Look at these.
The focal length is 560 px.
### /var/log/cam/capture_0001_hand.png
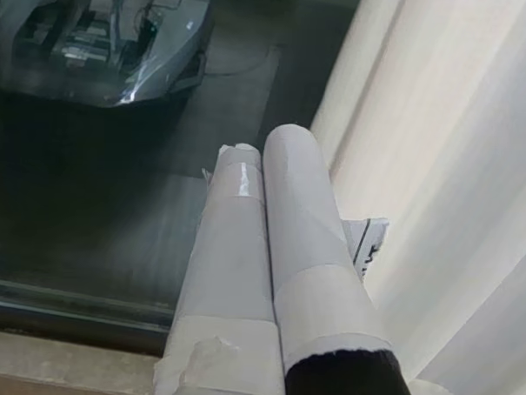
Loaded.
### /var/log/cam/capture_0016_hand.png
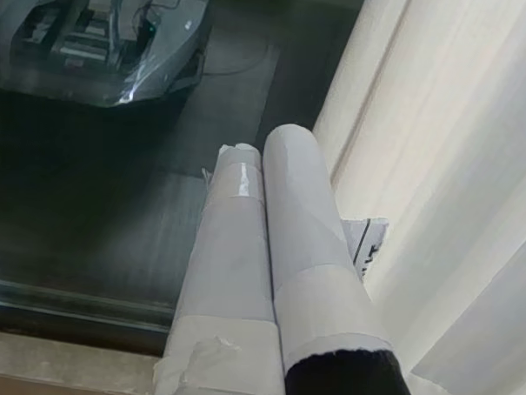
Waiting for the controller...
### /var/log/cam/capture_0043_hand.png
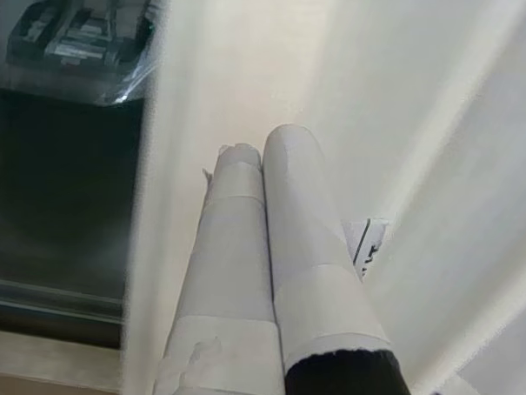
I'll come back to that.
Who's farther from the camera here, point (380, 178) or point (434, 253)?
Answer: Point (434, 253).
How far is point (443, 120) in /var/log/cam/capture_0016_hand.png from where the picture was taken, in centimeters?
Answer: About 48.3cm.
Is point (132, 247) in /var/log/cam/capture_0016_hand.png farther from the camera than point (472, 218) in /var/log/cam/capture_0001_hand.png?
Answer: Yes.
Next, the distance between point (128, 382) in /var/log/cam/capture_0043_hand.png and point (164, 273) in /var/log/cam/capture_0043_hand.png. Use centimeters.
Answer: About 30.5cm.
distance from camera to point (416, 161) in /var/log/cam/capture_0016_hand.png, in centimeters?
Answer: About 51.3cm.
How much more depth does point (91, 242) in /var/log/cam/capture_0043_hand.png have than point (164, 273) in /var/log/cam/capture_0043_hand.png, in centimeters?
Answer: About 26.0cm.
